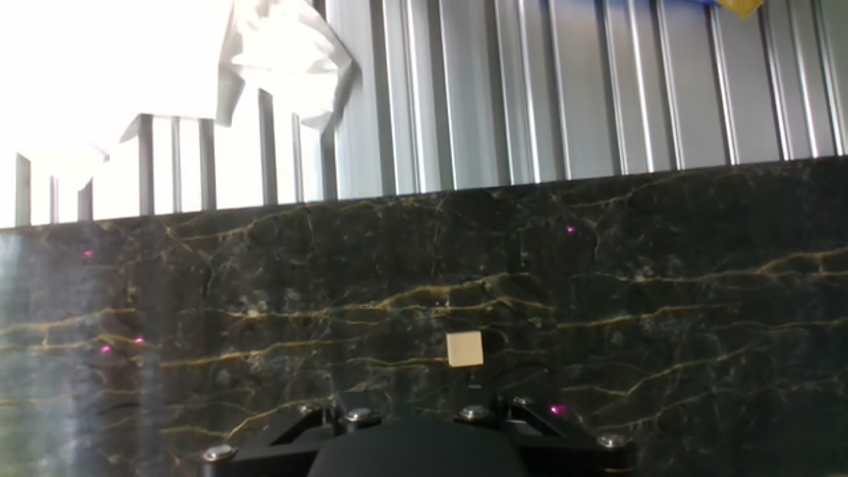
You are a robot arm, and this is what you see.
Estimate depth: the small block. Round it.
15 inches
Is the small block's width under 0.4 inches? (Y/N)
N
